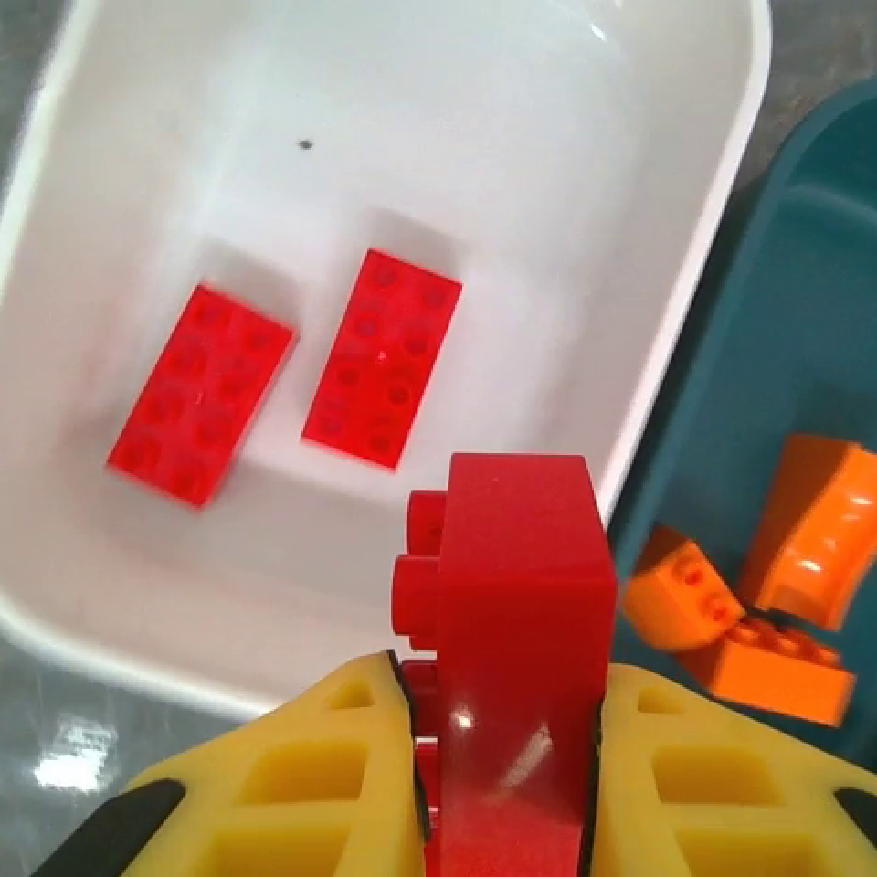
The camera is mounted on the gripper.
<question>Quick check: width of the orange brick at (771,667)? Use a full sentence.</question>
<answer>Width-wise, the orange brick at (771,667) comes in at 27 mm.</answer>
<question>What is the maximum extent of the orange brick at (771,667)? Use a full sentence.</question>
<answer>Measured end to end, the orange brick at (771,667) is approximately 53 mm.</answer>
